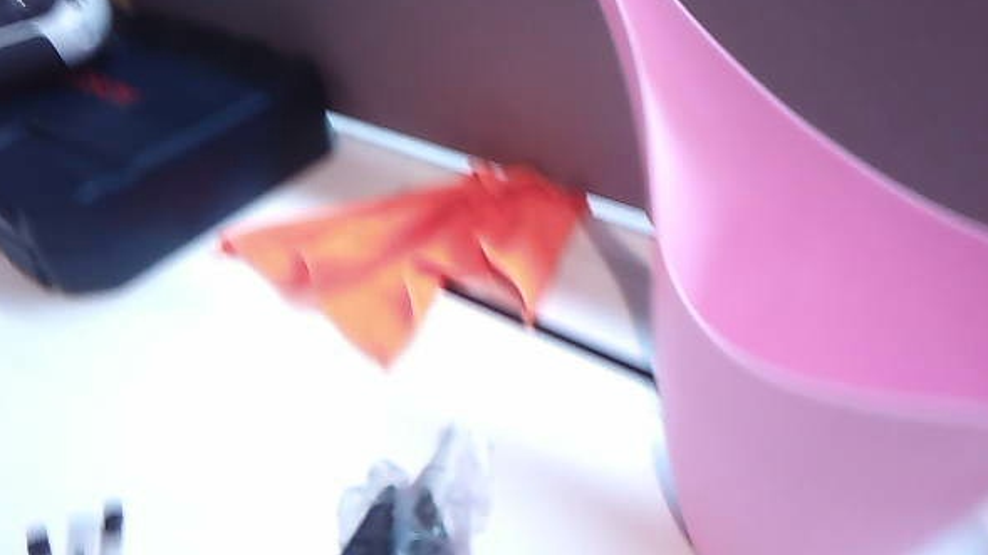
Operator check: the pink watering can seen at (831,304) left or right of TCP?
Pretty sure it's right.
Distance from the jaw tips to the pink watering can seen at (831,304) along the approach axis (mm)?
Roughly 194 millimeters ahead of the tips.
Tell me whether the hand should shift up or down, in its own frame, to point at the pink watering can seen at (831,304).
You'd move down.
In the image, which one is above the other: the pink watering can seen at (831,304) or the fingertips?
The pink watering can seen at (831,304) appears above the fingertips in the image.
